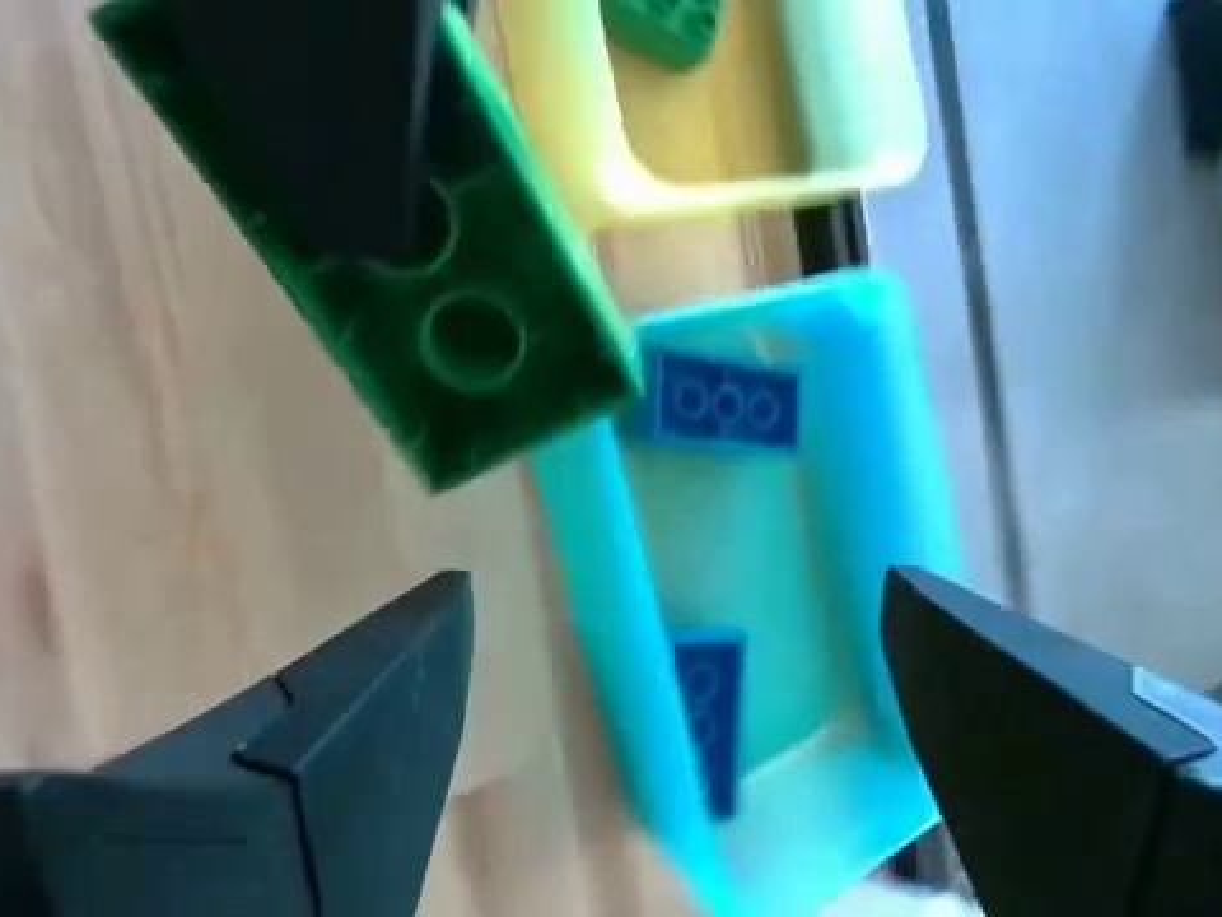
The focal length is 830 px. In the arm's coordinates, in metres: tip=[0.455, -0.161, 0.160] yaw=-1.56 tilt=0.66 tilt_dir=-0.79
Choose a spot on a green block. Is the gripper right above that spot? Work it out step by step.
Green block: pixel (500, 390)
Where the gripper would land: (379, 559)
Gap right in the image ≈ -0.025 m, after correcting for the viewing angle (in raw pixels, the point is right of the landing spot)
Gap up in the image ≈ 0.027 m
Image right, in the arm's axes = (cos(yaw), sin(yaw)) = (cos(-1.56), sin(-1.56)) = (0.011, -1.000)
Image up, in the arm's axes = (-sin(yaw), cos(yaw)) = (1.000, 0.011)
Move = gap right × image right + gap up × image up = -0.025 × (0.011, -1.000) + 0.027 × (1.000, 0.011) = (0.027, 0.025) m
Target = tip + move = (0.455, -0.161) + (0.027, 0.025) = (0.482, -0.136) m
Distance to move = √(0.027² + 0.025²) = 0.037 m
Lined up (within 0.02 m)? 0.037 ≥ 0.02, so no
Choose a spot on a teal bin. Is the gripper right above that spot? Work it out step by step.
Teal bin: pixel (709, 536)
Where the gripper would land: (379, 559)
Gap right in the image ≈ 0.126 m
Gap up in the image ≈ 0.007 m
Image right, in the arm's axes = (cos(yaw), sin(yaw)) = (cos(-1.56), sin(-1.56)) = (0.011, -1.000)
Image up, in the arm's axes = (-sin(yaw), cos(yaw)) = (1.000, 0.011)
Move = gap right × image right + gap up × image up = 0.126 × (0.011, -1.000) + 0.007 × (1.000, 0.011) = (0.008, -0.126) m
Target = tip + move = (0.455, -0.161) + (0.008, -0.126) = (0.463, -0.287) m
Distance to move = √(0.008² + (-0.126)²) = 0.126 m
Lined up (within 0.02 m)? 0.126 ≥ 0.02, so no
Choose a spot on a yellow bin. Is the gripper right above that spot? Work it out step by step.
Yellow bin: pixel (772, 128)
Where the gripper would land: (379, 559)
Gap right in the image ≈ 0.153 m
Gap up in the image ≈ 0.173 m
Image right, in the arm's axes = (cos(yaw), sin(yaw)) = (cos(-1.56), sin(-1.56)) = (0.011, -1.000)
Image up, in the arm's axes = (-sin(yaw), cos(yaw)) = (1.000, 0.011)
Move = gap right × image right + gap up × image up = 0.153 × (0.011, -1.000) + 0.173 × (1.000, 0.011) = (0.175, -0.151) m
Target = tip + move = (0.455, -0.161) + (0.175, -0.151) = (0.630, -0.312) m
Distance to move = √(0.175² + (-0.151)²) = 0.231 m
Lined up (within 0.02 m)? 0.231 ≥ 0.02, so no
